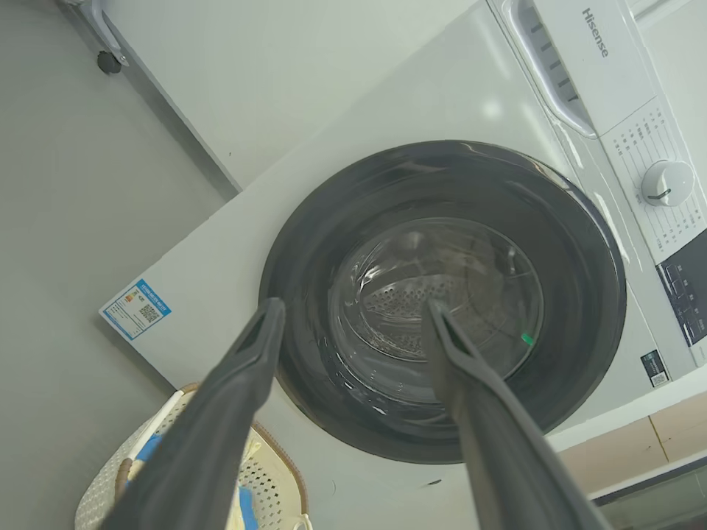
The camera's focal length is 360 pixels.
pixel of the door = x=578, y=294
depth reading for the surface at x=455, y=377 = 9 cm.
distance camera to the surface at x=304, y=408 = 54 cm.
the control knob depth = 44 cm.
